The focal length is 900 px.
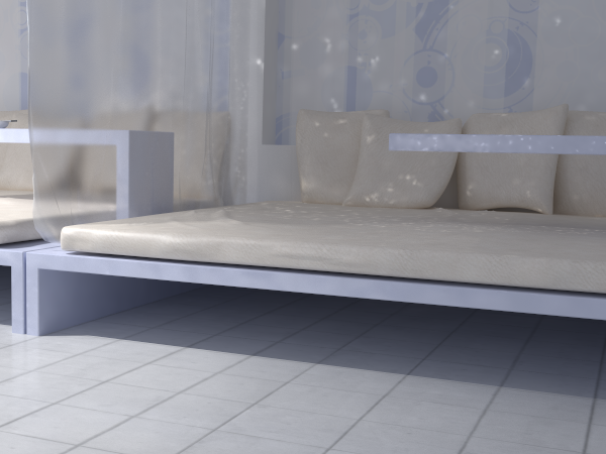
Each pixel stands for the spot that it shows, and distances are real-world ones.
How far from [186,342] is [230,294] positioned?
107 centimetres

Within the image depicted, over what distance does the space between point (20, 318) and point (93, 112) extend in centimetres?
86

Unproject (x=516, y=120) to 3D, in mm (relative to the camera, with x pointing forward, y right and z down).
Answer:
(4433, 1022, -511)

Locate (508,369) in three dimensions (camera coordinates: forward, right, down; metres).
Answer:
(2.90, 0.65, 0.46)

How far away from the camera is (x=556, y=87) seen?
462 cm

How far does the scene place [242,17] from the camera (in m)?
4.81

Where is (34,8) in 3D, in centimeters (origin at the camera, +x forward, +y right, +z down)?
(310, -94, -77)

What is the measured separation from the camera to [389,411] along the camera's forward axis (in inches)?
94.0

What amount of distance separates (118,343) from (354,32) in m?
2.56

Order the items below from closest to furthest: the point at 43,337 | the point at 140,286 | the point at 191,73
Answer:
the point at 43,337 < the point at 140,286 < the point at 191,73

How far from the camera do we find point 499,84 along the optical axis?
4.71 meters

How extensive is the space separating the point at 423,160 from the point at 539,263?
77.4 inches

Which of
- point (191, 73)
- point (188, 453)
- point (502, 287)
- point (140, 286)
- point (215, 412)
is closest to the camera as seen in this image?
point (188, 453)

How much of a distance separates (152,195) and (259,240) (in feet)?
4.01

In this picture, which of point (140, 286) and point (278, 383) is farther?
point (140, 286)

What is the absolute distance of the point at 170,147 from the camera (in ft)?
13.4

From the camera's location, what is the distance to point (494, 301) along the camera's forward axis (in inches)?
101

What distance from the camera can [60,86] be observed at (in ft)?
10.8

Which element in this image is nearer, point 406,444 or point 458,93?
point 406,444

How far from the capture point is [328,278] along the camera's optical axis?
274 centimetres

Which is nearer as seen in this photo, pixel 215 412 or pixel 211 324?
pixel 215 412

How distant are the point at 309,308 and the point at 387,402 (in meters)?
1.43

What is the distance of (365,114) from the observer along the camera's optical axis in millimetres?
4642
